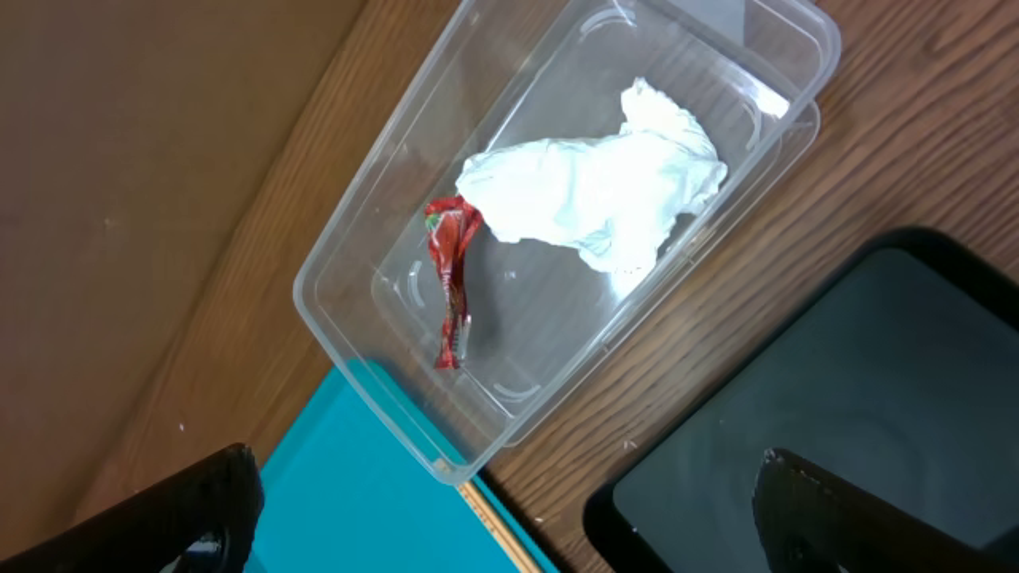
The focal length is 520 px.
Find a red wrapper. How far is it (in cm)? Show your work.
Location: (451, 215)
Edges: (453, 198), (453, 368)
Size in pixels = 368 − 198 = 170 px
True size ≈ 13.1 cm
Depth = focal length × true size / size in pixels = 520 × 13.1 / 170 = 40.1 cm
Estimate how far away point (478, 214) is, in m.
0.40
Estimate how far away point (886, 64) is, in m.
0.29
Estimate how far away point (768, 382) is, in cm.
32.6
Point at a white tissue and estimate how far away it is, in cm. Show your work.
Location: (593, 196)
Edges: (502, 241), (710, 143)
Size in pixels = √((710 − 502)² + (241 − 143)²) = 230 px
True size ≈ 15.7 cm
Depth = focal length × true size / size in pixels = 520 × 15.7 / 230 = 35.5 cm
